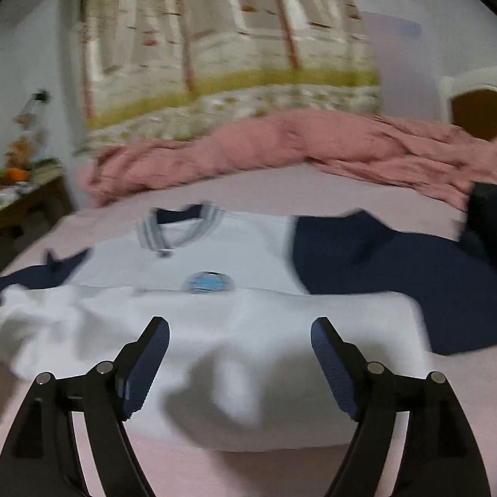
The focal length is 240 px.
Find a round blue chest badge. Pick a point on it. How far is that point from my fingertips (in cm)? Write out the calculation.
Where the fingertips would meet: pixel (242, 322), depth ≈ 12.9 cm
Round blue chest badge: pixel (209, 282), depth ≈ 30.6 cm
Ahead = object depth - fingertip depth = 30.6 - 12.9 = 17.7 cm
Right of the fingertips ≈ -4.2 cm
Down from the fingertips ≈ -0.5 cm
Distance = √(ahead² + right² + down²) = √(17.7² + (-4.2)² + (-0.5)²) = 18.2 cm
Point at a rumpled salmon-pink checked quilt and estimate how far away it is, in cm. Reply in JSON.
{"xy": [279, 149], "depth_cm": 74.3}
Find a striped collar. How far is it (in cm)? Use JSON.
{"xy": [210, 223], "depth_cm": 43.3}
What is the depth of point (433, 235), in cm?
28.9
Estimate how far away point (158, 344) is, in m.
0.097
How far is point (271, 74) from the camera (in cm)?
75.6
